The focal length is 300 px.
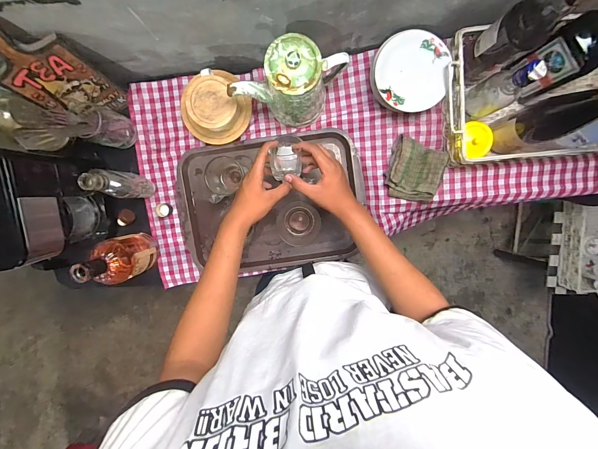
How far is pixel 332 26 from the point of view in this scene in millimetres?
578

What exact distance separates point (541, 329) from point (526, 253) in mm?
495

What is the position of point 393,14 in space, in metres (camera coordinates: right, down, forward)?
(0.173, -0.386, 0.548)

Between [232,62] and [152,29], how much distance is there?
0.185 metres

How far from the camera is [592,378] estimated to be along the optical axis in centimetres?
140.2

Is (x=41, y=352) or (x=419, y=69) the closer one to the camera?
(x=419, y=69)

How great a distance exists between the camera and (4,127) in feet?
1.978

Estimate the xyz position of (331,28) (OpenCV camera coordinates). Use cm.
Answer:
(6.3, -38.2, 58.1)

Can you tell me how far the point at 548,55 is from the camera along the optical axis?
531mm

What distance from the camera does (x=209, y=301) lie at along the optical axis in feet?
1.439

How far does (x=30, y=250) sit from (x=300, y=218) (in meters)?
0.506

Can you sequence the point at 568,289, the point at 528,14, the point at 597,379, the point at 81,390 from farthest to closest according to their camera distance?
the point at 81,390
the point at 597,379
the point at 568,289
the point at 528,14

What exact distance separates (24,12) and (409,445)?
735 mm

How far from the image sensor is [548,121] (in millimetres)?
523

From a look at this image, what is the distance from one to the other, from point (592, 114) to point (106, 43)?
83.3cm

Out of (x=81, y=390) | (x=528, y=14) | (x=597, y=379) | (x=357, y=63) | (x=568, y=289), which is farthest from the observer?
(x=81, y=390)

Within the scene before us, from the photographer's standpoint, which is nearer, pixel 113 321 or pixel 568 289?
pixel 568 289

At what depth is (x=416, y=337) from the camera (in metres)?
0.313

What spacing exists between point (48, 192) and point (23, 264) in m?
0.253

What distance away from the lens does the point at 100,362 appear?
1.568 m

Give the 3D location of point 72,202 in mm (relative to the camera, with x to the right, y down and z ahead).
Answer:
(-526, -52, 691)

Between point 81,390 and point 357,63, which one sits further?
point 81,390

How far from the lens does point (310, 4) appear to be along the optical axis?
49.7 centimetres
